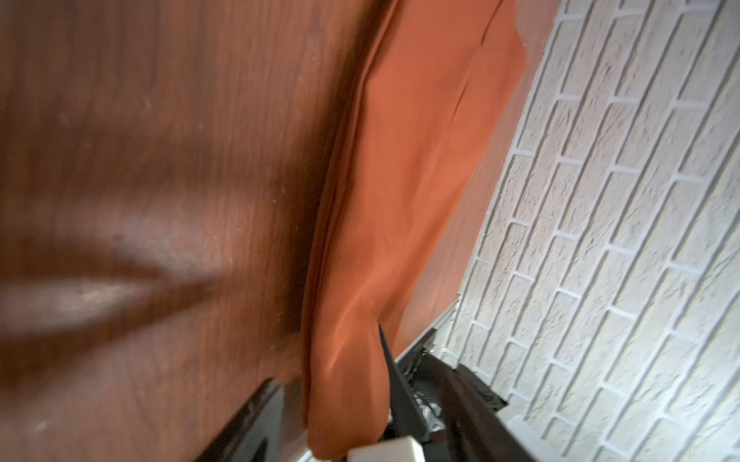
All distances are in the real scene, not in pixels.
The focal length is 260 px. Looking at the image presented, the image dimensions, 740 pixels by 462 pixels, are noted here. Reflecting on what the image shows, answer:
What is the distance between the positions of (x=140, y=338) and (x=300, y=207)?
7.9 cm

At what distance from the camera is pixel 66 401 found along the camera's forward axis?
8.2 cm

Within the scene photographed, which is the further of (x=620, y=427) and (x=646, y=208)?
(x=620, y=427)

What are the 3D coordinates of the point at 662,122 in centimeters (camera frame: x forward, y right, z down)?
(48.9, 56.4, -20.3)

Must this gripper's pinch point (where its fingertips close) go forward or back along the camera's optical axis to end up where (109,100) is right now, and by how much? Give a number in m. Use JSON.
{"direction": "back", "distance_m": 0.027}

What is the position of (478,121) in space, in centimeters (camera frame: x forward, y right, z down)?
(29.2, 12.9, -12.2)

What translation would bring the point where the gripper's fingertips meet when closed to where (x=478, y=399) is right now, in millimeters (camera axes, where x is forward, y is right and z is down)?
(-18, 34, -5)

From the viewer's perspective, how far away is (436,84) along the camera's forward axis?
17.0 centimetres

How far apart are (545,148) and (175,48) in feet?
2.31

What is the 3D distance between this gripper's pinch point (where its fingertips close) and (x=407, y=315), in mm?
281

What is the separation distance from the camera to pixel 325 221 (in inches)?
5.55

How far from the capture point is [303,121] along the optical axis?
0.12 metres

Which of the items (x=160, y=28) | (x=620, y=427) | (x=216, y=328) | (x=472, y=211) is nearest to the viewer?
(x=160, y=28)

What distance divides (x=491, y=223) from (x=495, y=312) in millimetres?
213

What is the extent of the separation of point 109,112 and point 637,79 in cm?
77.9

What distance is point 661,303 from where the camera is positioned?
50.0 centimetres

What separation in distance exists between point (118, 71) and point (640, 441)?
906 millimetres

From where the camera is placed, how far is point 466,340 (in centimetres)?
71.8

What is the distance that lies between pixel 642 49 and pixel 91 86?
0.79m

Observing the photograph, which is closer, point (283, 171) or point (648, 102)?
point (283, 171)

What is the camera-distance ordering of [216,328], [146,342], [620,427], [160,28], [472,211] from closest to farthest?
[160,28] → [146,342] → [216,328] → [472,211] → [620,427]

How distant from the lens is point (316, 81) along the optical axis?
11.6 cm

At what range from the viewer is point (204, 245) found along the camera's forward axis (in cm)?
10.1

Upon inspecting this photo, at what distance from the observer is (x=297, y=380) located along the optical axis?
187mm

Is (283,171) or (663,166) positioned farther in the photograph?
(663,166)

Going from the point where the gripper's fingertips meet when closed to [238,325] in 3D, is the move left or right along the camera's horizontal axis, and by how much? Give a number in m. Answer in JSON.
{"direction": "left", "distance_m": 0.063}

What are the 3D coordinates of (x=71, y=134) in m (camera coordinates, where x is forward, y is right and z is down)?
(0.065, -0.074, -0.024)
